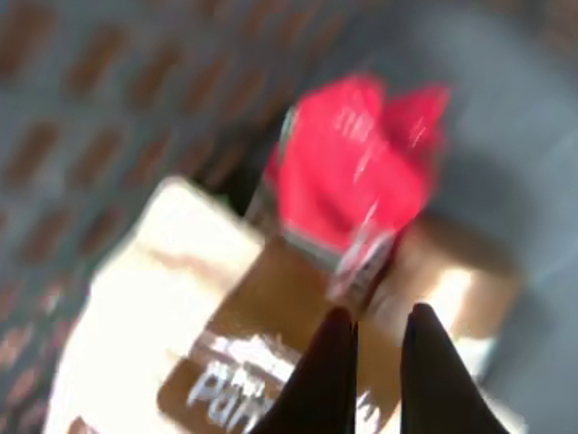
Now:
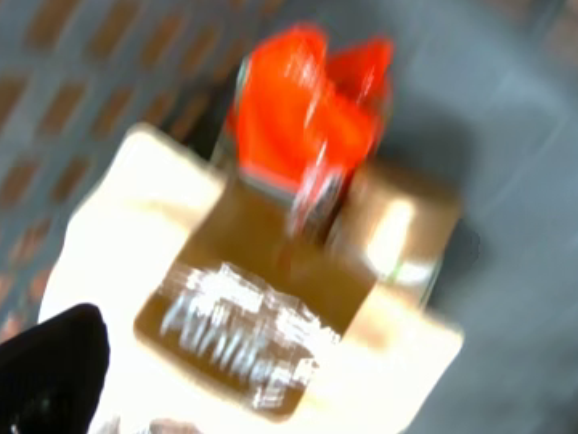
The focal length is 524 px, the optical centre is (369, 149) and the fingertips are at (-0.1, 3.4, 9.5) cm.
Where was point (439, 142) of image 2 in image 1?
[494, 199]
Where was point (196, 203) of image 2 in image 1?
[231, 263]
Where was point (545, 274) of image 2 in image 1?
out of view
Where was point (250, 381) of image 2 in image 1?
out of view
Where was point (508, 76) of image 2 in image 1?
[573, 133]
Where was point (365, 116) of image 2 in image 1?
[417, 172]
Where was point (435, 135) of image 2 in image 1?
[491, 192]
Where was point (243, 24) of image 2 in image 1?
[290, 68]
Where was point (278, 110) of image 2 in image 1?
[326, 165]
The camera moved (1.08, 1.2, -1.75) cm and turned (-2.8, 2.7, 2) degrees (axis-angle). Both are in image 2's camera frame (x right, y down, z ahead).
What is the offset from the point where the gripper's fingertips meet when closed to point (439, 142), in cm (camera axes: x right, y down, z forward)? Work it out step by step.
In image 1: (494, 199)
Lens distortion: small
Corrected for the turn = (494, 199) rotated by (2.8, -2.7, -2) degrees = (469, 169)
Disparity in x = 469 - 439 = 30 px
Pixels from centre = 469 - 369 = 100 px
Depth = (focal length * move right - pixels from centre * move ahead) / disparity = (524 * 1.08 - 100 * (-1.75)) / 30 = (565.92 - (-175)) / 30 = 740.92 / 30 = 24.7 cm
Right of the camera = (x - centre x) * depth / focal length = (439 - 369) * 24.7 / 524 = 3.3 cm
Down from the camera = (y - centre y) * depth / focal length = (142 - 149) * 24.7 / 524 = -0.3 cm
Offset = (right, down, depth) - fingertips = (3.3, -0.3, 24.7) - (-0.1, 3.4, 9.5) = (3.4, -3.7, 15.2) cm
Would closing now pinch that exact spot? no
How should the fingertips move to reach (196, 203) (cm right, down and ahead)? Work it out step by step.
In image 1: (231, 263)
Lens distortion: small
Corrected for the turn = (231, 263) rotated by (2.8, -2.7, -2) degrees = (209, 243)
Disparity in y = 243 - 203 = 40 px
Pixels from centre = 243 - 149 = 94 px
Depth = (focal length * move down - pixels from centre * move ahead) / disparity = (524 * 1.2 - 94 * (-1.75)) / 40 = (628.8 - (-164.5)) / 40 = 793.3 / 40 = 19.8 cm
Right of the camera = (x - centre x) * depth / focal length = (196 - 369) * 19.8 / 524 = -6.5 cm
Down from the camera = (y - centre y) * depth / focal length = (203 - 149) * 19.8 / 524 = 2.0 cm
Offset = (right, down, depth) - fingertips = (-6.5, 2.0, 19.8) - (-0.1, 3.4, 9.5) = (-6.4, -1.4, 10.3) cm
Would closing now pinch that exact spot? no
